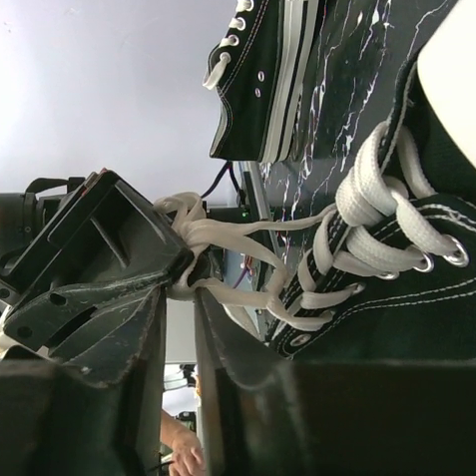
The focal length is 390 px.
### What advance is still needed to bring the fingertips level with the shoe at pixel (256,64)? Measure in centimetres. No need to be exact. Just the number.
25

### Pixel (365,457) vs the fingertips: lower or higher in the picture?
Lower.

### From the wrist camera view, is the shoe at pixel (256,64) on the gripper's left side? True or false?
False.

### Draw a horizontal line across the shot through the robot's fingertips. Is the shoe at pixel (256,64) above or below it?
Above.

